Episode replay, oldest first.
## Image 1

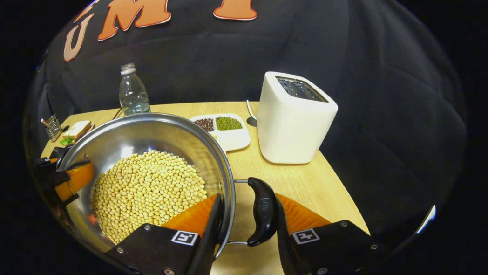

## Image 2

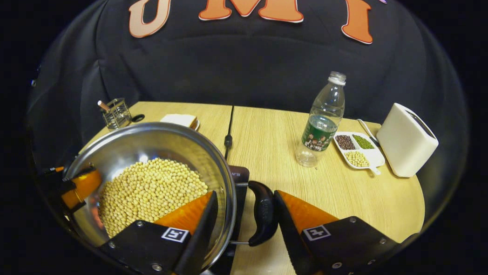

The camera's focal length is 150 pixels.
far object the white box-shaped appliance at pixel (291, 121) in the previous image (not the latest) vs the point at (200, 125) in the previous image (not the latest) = The point at (200, 125) in the previous image (not the latest).
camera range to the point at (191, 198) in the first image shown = 7 inches.
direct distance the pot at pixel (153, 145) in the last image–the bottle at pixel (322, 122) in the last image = 12 inches.
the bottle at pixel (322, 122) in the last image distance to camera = 10 inches.
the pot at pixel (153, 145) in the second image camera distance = 9 inches.
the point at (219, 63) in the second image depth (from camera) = 20 inches.
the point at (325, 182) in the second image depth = 11 inches.
